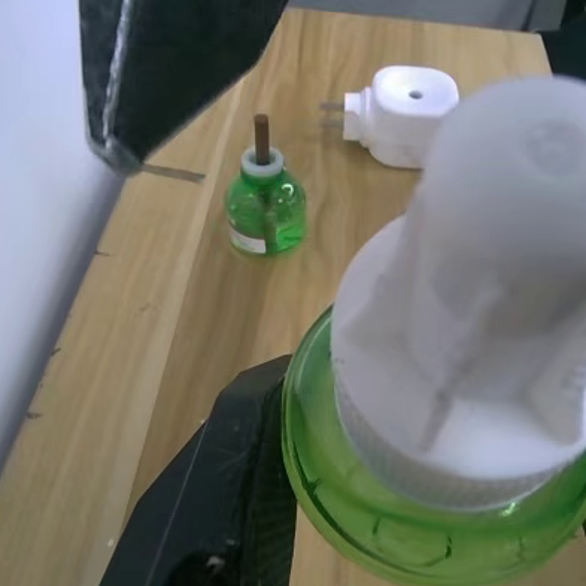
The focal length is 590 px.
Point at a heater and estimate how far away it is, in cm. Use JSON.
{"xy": [403, 112], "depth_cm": 34.6}
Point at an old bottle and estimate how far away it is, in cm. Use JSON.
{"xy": [263, 209], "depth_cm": 30.2}
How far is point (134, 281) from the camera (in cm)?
31.1
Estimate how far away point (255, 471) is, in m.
0.064
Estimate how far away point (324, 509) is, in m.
0.070
